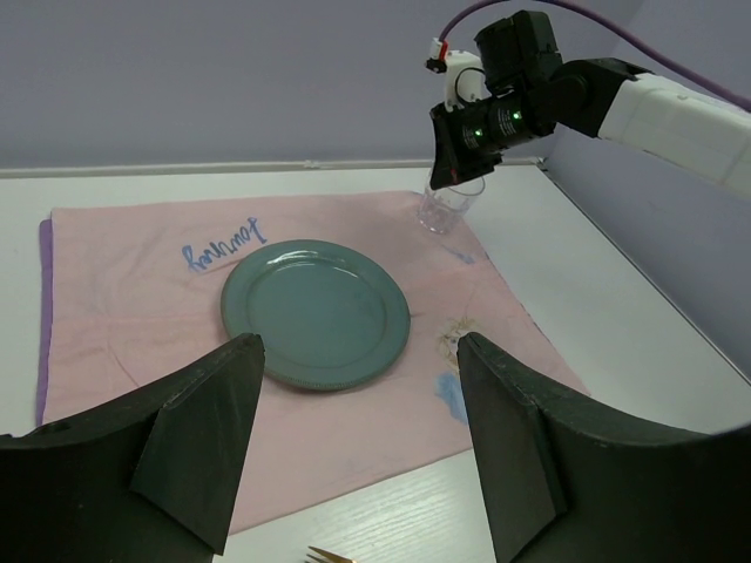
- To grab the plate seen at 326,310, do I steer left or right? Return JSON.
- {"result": "left"}
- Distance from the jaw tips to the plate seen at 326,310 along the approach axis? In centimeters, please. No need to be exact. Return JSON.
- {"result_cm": 24}
